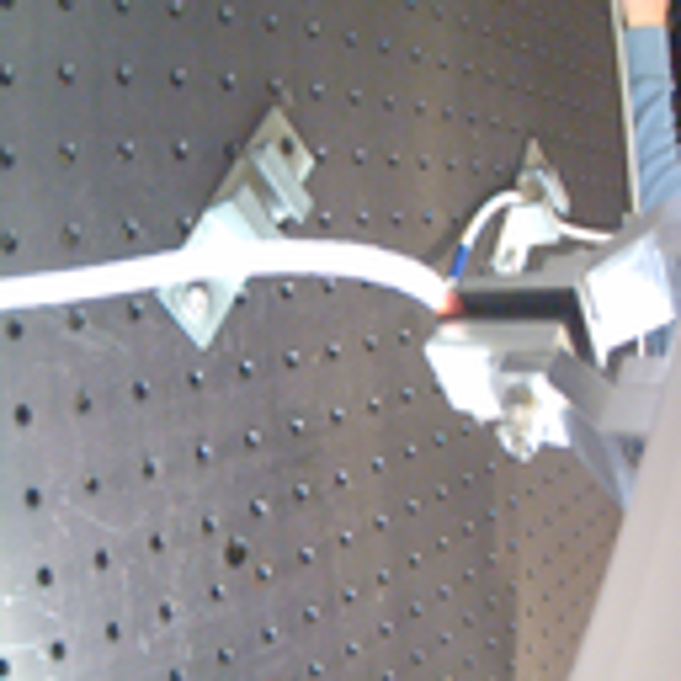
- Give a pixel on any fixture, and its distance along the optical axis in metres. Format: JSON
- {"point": [236, 220], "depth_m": 0.236}
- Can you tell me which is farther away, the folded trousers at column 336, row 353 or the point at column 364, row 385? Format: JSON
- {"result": null}
